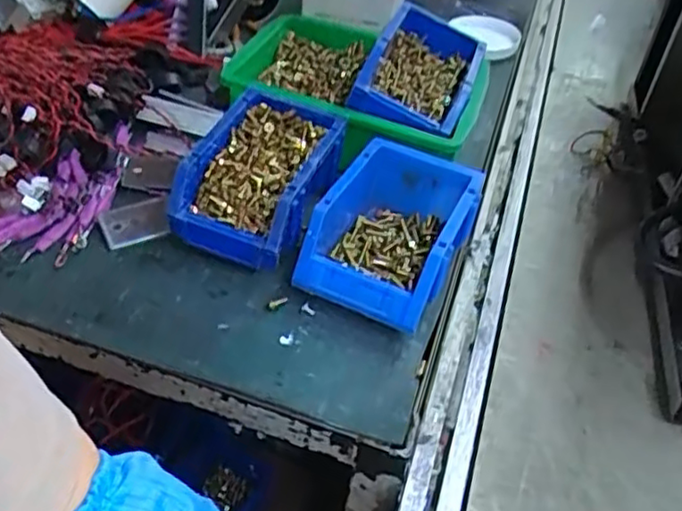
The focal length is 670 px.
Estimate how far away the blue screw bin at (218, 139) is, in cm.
60.4
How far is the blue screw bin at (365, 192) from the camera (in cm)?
56.7
